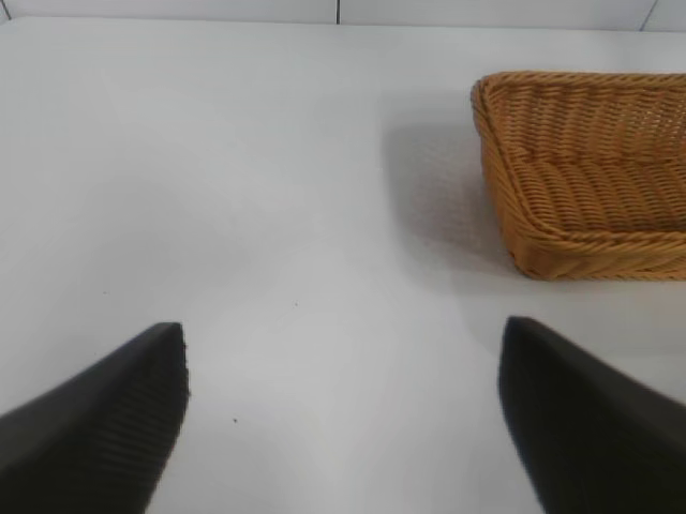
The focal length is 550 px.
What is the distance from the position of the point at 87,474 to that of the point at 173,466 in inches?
11.31

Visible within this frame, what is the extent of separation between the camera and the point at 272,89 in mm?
592

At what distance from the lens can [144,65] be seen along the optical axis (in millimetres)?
607

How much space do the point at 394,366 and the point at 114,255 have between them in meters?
0.237

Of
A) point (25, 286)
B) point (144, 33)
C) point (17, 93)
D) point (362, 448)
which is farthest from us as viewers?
point (144, 33)

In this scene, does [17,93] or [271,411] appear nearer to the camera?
[271,411]

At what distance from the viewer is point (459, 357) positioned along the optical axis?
39.9 centimetres

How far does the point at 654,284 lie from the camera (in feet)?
1.476

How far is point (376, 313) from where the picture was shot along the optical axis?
41.9cm

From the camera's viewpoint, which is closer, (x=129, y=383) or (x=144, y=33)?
(x=129, y=383)

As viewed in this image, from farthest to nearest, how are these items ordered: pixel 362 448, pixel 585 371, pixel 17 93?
pixel 17 93
pixel 362 448
pixel 585 371

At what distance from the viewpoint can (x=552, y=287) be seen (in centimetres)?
44.3

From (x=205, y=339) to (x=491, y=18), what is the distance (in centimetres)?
55.0

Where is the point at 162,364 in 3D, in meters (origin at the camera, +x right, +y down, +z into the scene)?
(-0.036, 0.024, 0.108)

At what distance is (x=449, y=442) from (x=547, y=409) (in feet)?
0.911

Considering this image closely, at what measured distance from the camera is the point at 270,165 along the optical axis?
1.697 feet

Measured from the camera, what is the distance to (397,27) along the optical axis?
688 mm

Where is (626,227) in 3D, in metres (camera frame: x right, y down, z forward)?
(0.237, -0.013, 0.478)

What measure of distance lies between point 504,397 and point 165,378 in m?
0.071

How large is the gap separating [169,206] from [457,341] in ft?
0.870

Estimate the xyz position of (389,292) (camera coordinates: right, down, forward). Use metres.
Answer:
(0.031, 0.039, 0.432)

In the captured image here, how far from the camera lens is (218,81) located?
1.953 feet

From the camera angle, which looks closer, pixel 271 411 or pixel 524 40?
pixel 271 411
